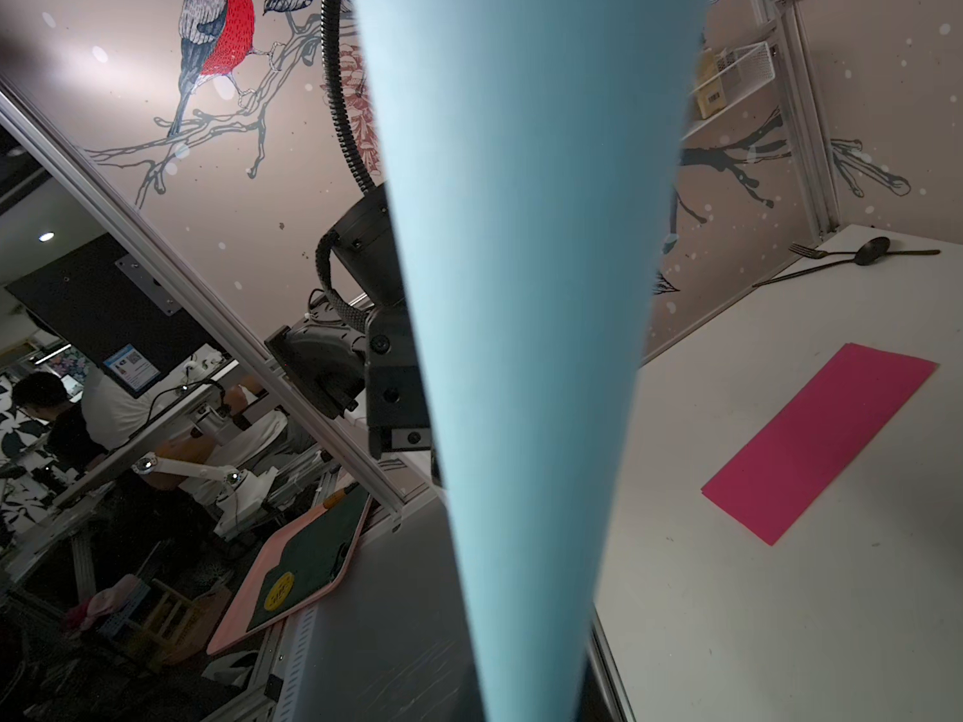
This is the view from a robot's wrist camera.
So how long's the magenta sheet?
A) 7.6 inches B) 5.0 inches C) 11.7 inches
C

